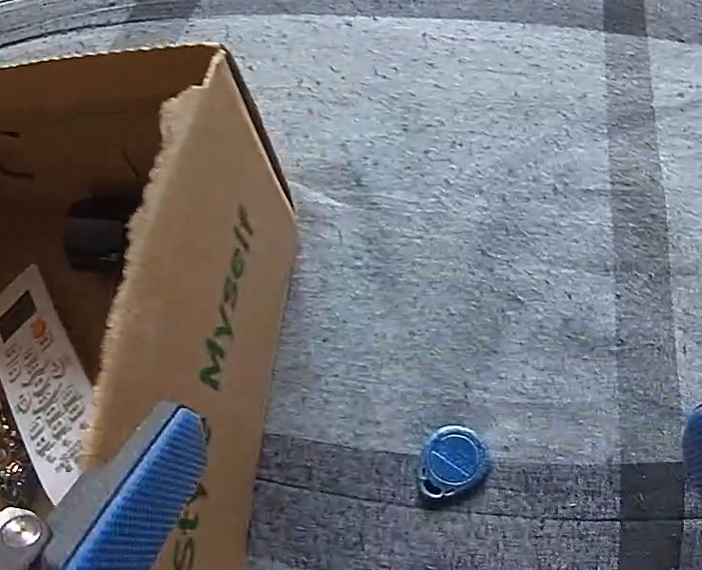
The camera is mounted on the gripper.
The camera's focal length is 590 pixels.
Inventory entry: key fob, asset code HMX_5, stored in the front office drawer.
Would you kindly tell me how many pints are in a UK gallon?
8 pints

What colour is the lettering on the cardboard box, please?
The lettering on the cardboard box is green.

How far apart are the small blue key fob at (x=454, y=464) and the spot at (x=554, y=53) in real space, point to point? Tell me briefly.
Estimated: 9.1 in.

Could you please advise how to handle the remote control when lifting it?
Grip its sides, avoiding the buttons

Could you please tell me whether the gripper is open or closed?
It is open

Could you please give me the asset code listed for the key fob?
HMX_5

